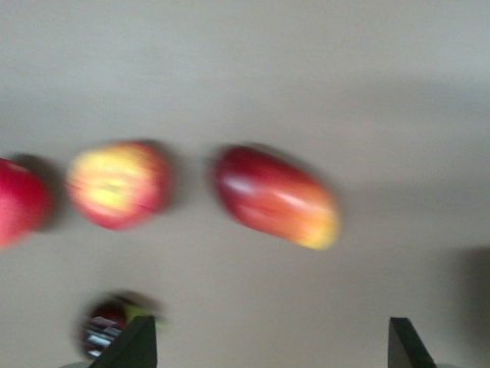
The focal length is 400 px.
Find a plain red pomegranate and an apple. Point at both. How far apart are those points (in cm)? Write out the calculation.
Plain red pomegranate: at (0, 203), depth ≈ 32.2 cm
Apple: at (120, 185), depth ≈ 31.7 cm
Difference in the image plane ≈ 10.3 cm
Depth difference = 32.2 - 31.7 = 0.5 cm
Total distance = sqrt(difference in the image plane^2 + depth difference^2) = sqrt(10.3^2 + 0.5^2) = 10.3 cm
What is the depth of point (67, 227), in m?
0.389
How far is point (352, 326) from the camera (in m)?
0.420
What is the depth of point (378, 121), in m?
0.364
